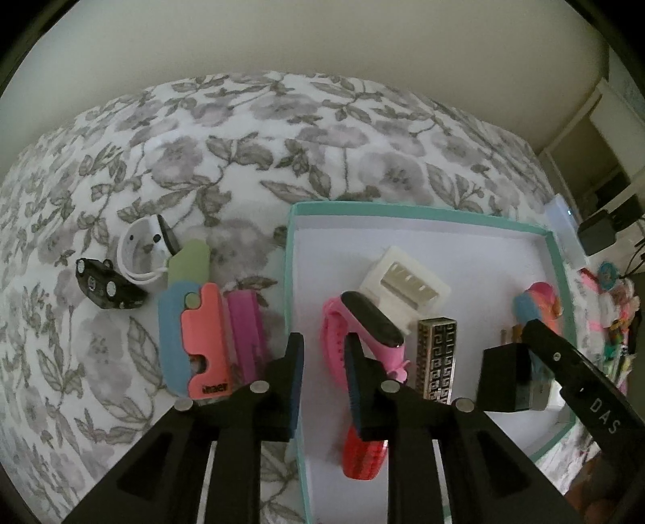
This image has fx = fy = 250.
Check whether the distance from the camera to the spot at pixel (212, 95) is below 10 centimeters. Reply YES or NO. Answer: NO
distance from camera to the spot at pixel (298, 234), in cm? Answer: 17.2 centimeters
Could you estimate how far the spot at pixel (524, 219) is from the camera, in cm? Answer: 22.2 centimeters
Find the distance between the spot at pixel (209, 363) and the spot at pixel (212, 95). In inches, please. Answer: 12.1 inches
